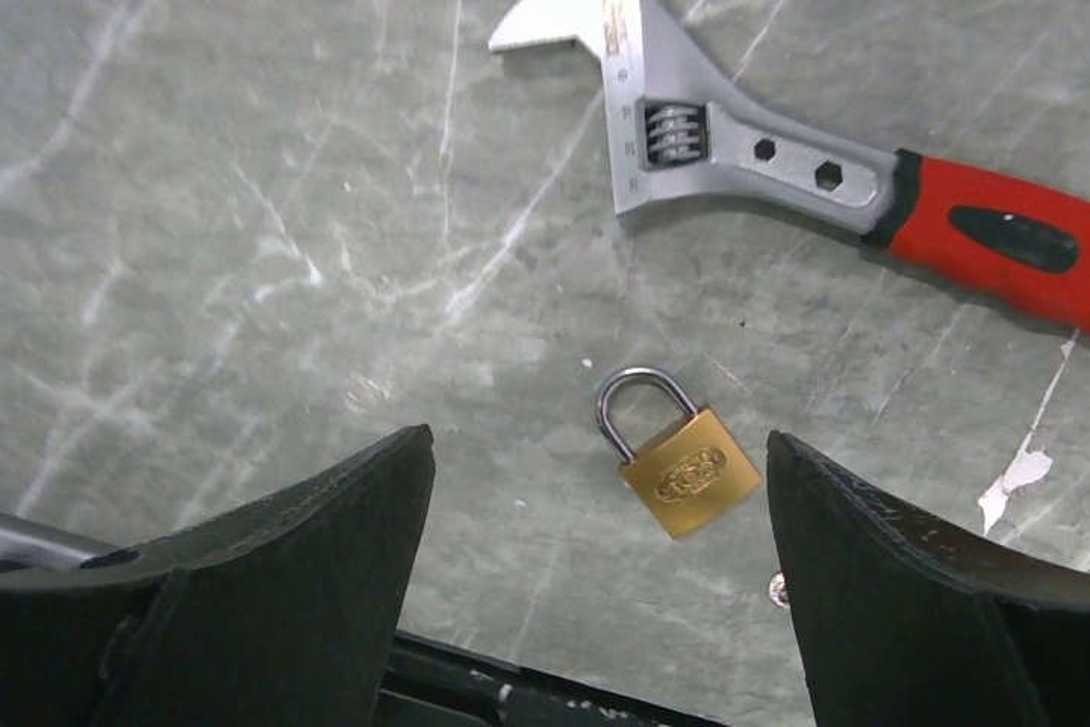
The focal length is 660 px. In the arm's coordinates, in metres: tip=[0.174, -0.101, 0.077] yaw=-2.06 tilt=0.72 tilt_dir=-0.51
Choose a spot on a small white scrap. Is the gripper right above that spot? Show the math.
Small white scrap: pixel (1018, 473)
Going straight down, the gripper lands at: (601, 384)
Error right in the image ≈ 0.142 m
Error up in the image ≈ -0.029 m
Image right, in the arm's axes = (cos(yaw), sin(yaw)) = (cos(-2.06), sin(-2.06)) = (-0.470, -0.883)
Image up, in the arm's axes = (-sin(yaw), cos(yaw)) = (0.883, -0.470)
Move = error right × image right + error up × image up = 0.142 × (-0.470, -0.883) + (-0.029) × (0.883, -0.470) = (-0.092, -0.112) m
New position = tip + move = (0.174, -0.101) + (-0.092, -0.112) = (0.082, -0.213) m
Length of the move = √((-0.092)² + (-0.112)²) = 0.145 m
Lined up (within 0.02 m)? 0.145 ≥ 0.02, so no
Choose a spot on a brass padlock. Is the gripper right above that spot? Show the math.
Brass padlock: pixel (689, 473)
Going straight down, the gripper lands at: (601, 384)
Error right in the image ≈ 0.029 m
Error up in the image ≈ -0.027 m
Image right, in the arm's axes = (cos(yaw), sin(yaw)) = (cos(-2.06), sin(-2.06)) = (-0.470, -0.883)
Image up, in the arm's axes = (-sin(yaw), cos(yaw)) = (0.883, -0.470)
Move = error right × image right + error up × image up = 0.029 × (-0.470, -0.883) + (-0.027) × (0.883, -0.470) = (-0.037, -0.013) m
New position = tip + move = (0.174, -0.101) + (-0.037, -0.013) = (0.137, -0.114) m
Length of the move = √((-0.037)² + (-0.013)²) = 0.039 m
Lined up (within 0.02 m)? 0.039 ≥ 0.02, so no
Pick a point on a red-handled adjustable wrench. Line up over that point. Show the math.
Red-handled adjustable wrench: pixel (922, 197)
Going straight down, the gripper lands at: (601, 384)
Error right in the image ≈ 0.093 m
Error up in the image ≈ 0.061 m
Image right, in the arm's axes = (cos(yaw), sin(yaw)) = (cos(-2.06), sin(-2.06)) = (-0.470, -0.883)
Image up, in the arm's axes = (-sin(yaw), cos(yaw)) = (0.883, -0.470)
Move = error right × image right + error up × image up = 0.093 × (-0.470, -0.883) + 0.061 × (0.883, -0.470) = (0.010, -0.111) m
New position = tip + move = (0.174, -0.101) + (0.010, -0.111) = (0.184, -0.212) m
Length of the move = √(0.010² + (-0.111)²) = 0.111 m
Lined up already (within 0.02 m)? 0.111 ≥ 0.02, so no
